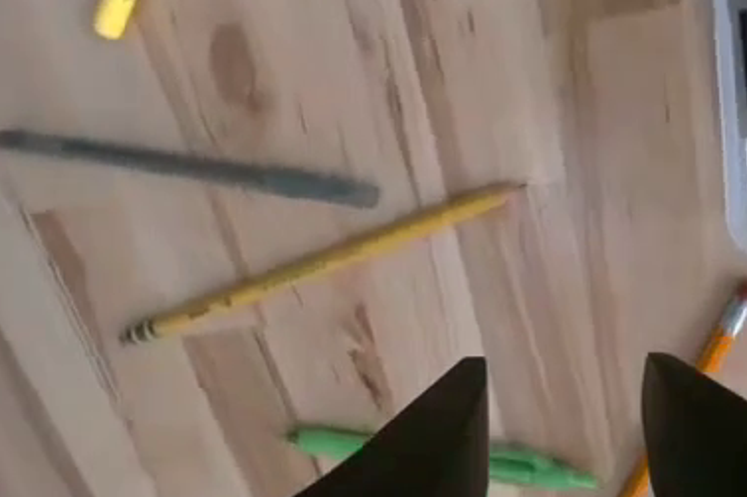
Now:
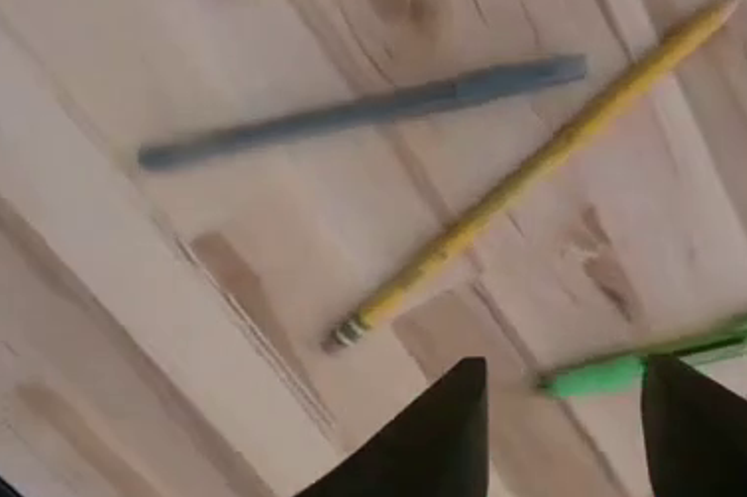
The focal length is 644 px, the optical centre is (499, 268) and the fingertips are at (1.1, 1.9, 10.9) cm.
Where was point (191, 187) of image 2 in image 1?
[40, 173]
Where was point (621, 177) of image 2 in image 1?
[393, 293]
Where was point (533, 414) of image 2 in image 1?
[287, 457]
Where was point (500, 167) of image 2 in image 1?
[295, 249]
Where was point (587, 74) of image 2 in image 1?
[380, 204]
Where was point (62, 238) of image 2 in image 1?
out of view
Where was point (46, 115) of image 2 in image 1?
out of view
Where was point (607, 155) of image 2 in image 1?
[384, 272]
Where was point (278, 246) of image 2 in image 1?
[101, 244]
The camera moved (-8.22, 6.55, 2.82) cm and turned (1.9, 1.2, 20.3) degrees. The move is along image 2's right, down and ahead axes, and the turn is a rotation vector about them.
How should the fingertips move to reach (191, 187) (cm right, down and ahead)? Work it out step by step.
Match in image 1: (40, 173)
Lens distortion: small
Without the rotation = (40, 173) rotated by (-1.9, -1.2, -20.3) degrees = (19, 363)
Disparity in y = 363 - 187 = 176 px
Pixels from centre = 363 - 268 = 95 px
Depth = (focal length · move down - pixels from centre · move ahead) / disparity = (644 · 6.55 - 95 · 2.82) / 176 = (4218.2 - 267.9) / 176 = 3950.3 / 176 = 22.4 cm
Right of the camera = (x - centre x) · depth / focal length = (191 - 499) · 22.4 / 644 = -10.7 cm
Down from the camera = (y - centre y) · depth / focal length = (187 - 268) · 22.4 / 644 = -2.8 cm
Offset = (right, down, depth) - fingertips = (-10.7, -2.8, 22.4) - (1.1, 1.9, 10.9) = (-11.8, -4.7, 11.5) cm
Between the fingers? no
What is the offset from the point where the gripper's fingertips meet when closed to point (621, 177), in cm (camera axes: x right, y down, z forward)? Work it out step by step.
Match in image 1: (393, 293)
Lens distortion: small
Without the rotation = (393, 293) rotated by (-1.9, -1.2, -20.3) degrees = (398, 352)
Disparity in x = 398 - 621 = -223 px
Pixels from centre = 398 - 499 = -101 px
Depth = (focal length · move right - pixels from centre · move ahead) / disparity = (644 · (-8.22) - (-101) · 2.82) / (-223) = (-5293.68 - (-284.82)) / (-223) = -5008.86 / (-223) = 22.5 cm
Right of the camera = (x - centre x) · depth / focal length = (621 - 499) · 22.5 / 644 = 4.3 cm
Down from the camera = (y - centre y) · depth / focal length = (177 - 268) · 22.5 / 644 = -3.2 cm
Offset = (right, down, depth) - fingertips = (4.3, -3.2, 22.5) - (1.1, 1.9, 10.9) = (3.2, -5.1, 11.6) cm
Between the fingers? no
